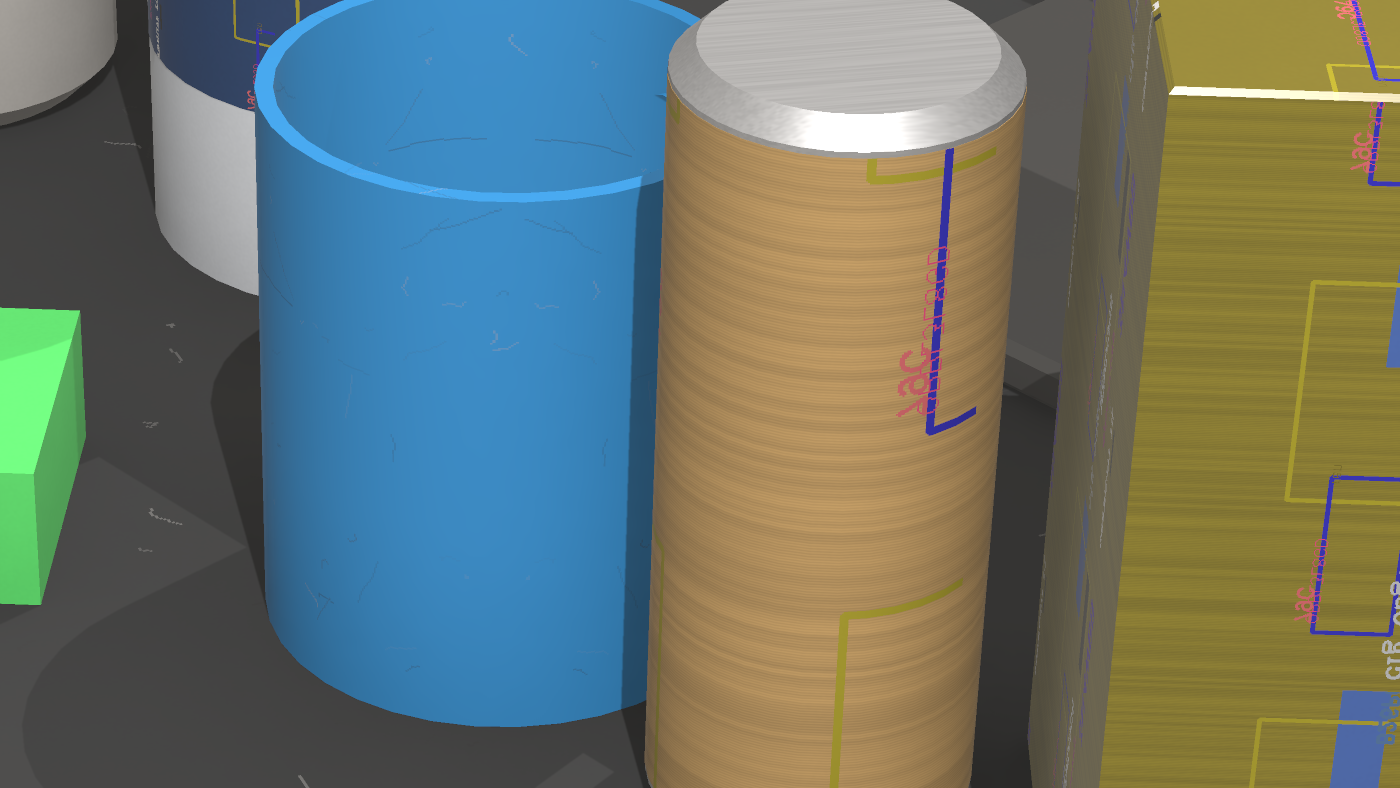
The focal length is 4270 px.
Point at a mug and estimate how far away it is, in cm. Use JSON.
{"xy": [463, 349], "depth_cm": 67.0}
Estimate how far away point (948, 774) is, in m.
0.675
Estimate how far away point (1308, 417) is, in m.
0.563
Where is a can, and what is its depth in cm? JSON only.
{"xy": [828, 391], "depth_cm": 62.7}
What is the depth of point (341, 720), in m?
0.707
